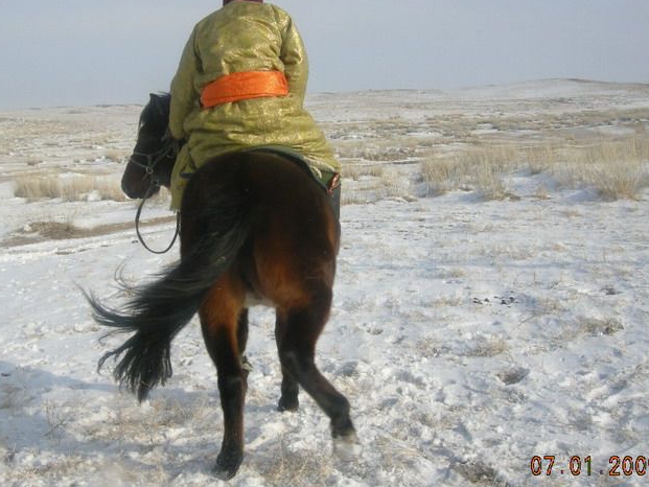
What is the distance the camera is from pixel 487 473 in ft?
9.11

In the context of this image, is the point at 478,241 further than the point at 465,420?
Yes

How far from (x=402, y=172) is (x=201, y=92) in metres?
12.9

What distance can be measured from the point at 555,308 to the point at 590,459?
206 centimetres

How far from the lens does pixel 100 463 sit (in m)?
2.98

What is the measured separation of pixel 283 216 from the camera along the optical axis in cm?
265

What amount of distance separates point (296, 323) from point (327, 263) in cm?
29

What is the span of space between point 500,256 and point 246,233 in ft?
14.3

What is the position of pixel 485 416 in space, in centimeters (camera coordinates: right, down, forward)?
(81, 87, 327)

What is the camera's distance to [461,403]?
343 centimetres

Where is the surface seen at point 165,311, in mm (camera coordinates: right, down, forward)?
(-695, 299, 2729)

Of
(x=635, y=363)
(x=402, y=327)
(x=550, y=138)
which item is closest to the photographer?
(x=635, y=363)

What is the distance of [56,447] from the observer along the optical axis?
3168 millimetres

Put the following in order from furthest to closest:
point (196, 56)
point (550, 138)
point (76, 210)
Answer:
point (550, 138) → point (76, 210) → point (196, 56)

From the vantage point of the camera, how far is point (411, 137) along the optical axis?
101 feet

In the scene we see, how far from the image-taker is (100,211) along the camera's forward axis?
41.4 feet

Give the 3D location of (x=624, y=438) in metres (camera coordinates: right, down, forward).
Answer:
(1.36, 0.88, 2.98)

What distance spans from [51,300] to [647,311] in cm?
509

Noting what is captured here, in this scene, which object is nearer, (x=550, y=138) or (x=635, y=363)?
(x=635, y=363)

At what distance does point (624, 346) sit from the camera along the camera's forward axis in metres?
3.99

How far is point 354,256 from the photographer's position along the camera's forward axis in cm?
695

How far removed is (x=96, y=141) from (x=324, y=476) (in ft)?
131
